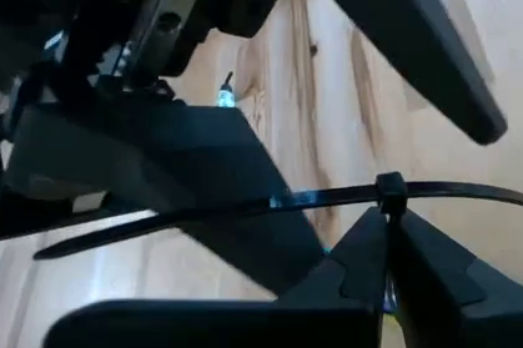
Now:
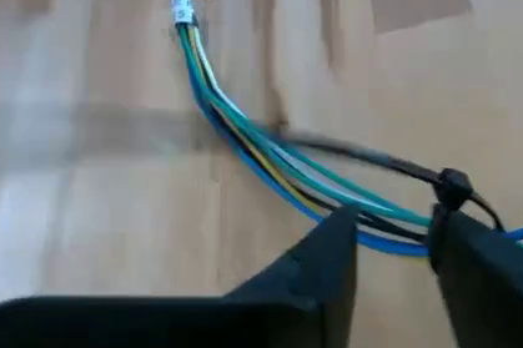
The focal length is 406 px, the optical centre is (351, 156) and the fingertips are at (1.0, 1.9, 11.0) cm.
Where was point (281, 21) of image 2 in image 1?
[323, 108]
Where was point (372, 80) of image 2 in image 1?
[411, 154]
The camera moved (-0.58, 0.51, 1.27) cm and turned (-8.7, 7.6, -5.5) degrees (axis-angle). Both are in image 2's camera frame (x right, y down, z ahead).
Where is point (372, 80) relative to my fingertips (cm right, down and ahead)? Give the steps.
In image 1: (411, 154)
Lens distortion: small
Without the rotation = (411, 154) rotated by (8.7, -7.6, 5.5) degrees = (360, 95)
Shift in y = 95 − 80 = 15 px
Pixels from centre = 95 − 156 = -61 px
Depth = (focal length × move down − pixels from centre × move ahead) / shift = (406 × 0.51 − (-61) × 1.27) / 15 = (207.06 − (-77.47)) / 15 = 284.53 / 15 = 19.0 cm
Right of the camera = (x − centre x) × depth / focal length = (372 − 351) × 19.0 / 406 = 1.0 cm
Down from the camera = (y − centre y) × depth / focal length = (80 − 156) × 19.0 / 406 = -3.6 cm
Offset = (right, down, depth) − fingertips = (1.0, -3.6, 19.0) − (1.0, 1.9, 11.0) = (0.0, -5.5, 8.0) cm
If I closed now, would that point be between the fingertips? no
